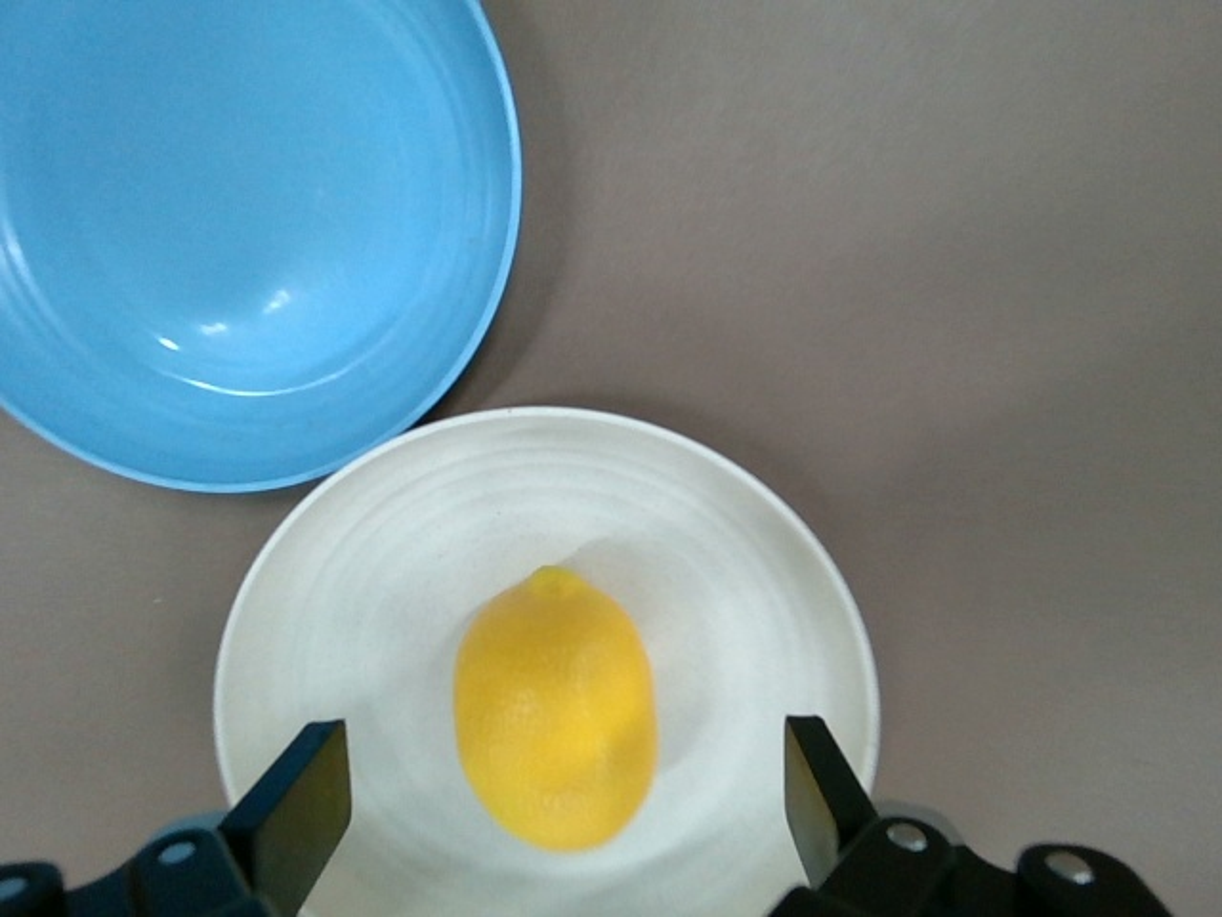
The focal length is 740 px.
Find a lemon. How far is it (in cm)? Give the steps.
Location: (554, 682)
Edge pixels: (555, 568), (555, 849)
Size in pixels = 849 - 568 = 281 px
Real size ≈ 8.0 cm
Distance = focal length · real size / size in pixels = 740 · 8.0 / 281 = 21.1 cm
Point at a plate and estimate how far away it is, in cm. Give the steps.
Location: (363, 593)
Edge pixels: (218, 661), (871, 661)
Size in pixels = 871 - 218 = 653 px
Real size ≈ 20.9 cm
Distance = focal length · real size / size in pixels = 740 · 20.9 / 653 = 23.7 cm
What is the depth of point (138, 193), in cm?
23.6
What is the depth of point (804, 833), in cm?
13.2
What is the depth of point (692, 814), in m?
0.263
